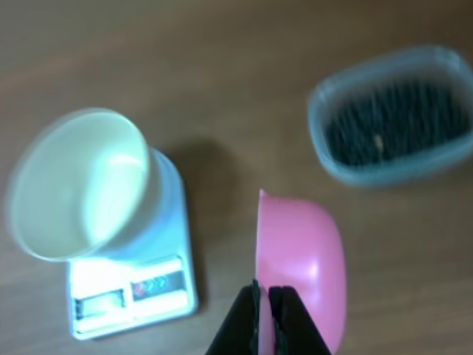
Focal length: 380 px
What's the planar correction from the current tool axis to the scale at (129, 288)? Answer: left 15.8 cm, then down 22.8 cm
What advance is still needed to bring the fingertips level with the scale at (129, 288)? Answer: 25.2 cm
